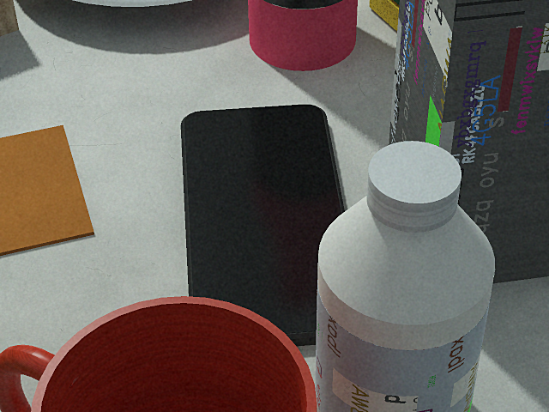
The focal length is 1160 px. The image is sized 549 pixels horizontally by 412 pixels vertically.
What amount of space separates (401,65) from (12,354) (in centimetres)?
21.3

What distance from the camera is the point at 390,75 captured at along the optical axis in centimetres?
62.6

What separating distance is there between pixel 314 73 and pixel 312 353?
0.632 ft

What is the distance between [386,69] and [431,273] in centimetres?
26.9

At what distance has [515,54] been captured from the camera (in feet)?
1.400

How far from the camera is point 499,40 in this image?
1.381ft

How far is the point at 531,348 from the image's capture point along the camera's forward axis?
0.490 m

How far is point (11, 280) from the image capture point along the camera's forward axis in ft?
1.711

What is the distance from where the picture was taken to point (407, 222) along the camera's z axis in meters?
0.370

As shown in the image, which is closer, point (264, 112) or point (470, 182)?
point (470, 182)

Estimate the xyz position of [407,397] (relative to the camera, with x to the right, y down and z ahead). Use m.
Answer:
(0.047, 0.068, 0.408)

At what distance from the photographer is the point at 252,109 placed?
0.593 m

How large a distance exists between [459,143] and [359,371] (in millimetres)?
104

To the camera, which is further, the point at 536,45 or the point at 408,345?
the point at 536,45

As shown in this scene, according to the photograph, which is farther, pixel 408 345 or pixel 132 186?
pixel 132 186

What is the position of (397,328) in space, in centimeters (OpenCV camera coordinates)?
(4.1, 4.0, 38.3)

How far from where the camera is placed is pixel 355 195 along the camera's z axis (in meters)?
0.559
